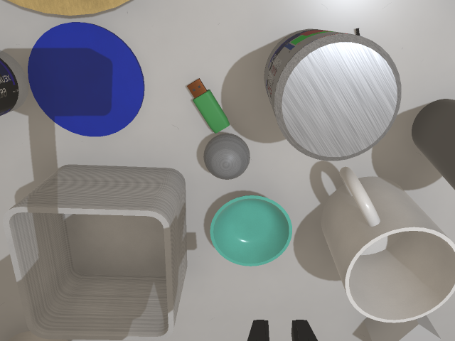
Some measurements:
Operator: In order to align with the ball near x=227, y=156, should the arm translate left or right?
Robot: left
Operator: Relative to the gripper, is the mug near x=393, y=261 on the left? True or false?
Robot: false
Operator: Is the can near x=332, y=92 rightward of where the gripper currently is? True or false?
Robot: true
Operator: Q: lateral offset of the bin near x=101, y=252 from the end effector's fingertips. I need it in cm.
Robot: 16.1 centimeters left
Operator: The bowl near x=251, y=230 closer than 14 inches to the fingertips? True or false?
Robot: true
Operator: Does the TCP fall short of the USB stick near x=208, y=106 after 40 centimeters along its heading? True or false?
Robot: false
